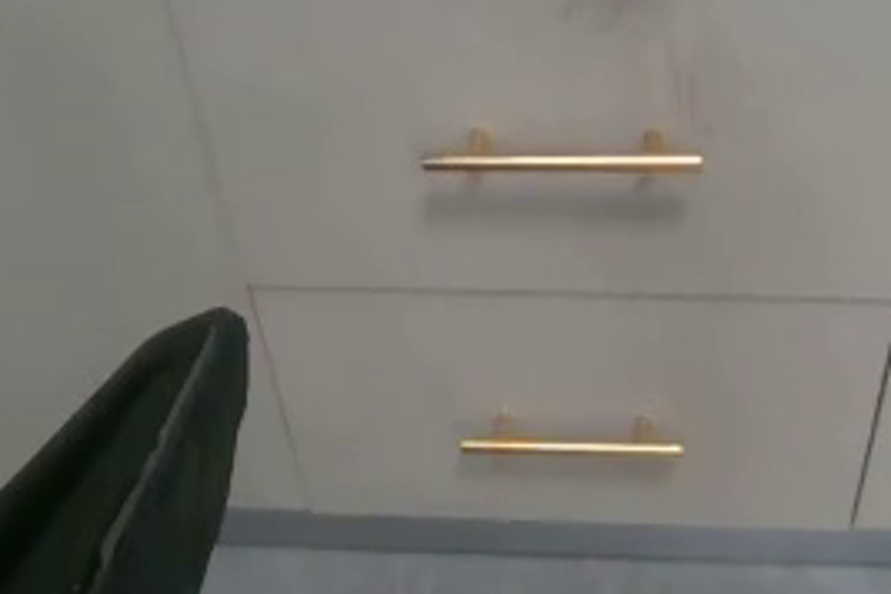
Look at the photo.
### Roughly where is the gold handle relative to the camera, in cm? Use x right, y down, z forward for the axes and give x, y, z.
(3.6, -11.3, 58.1)

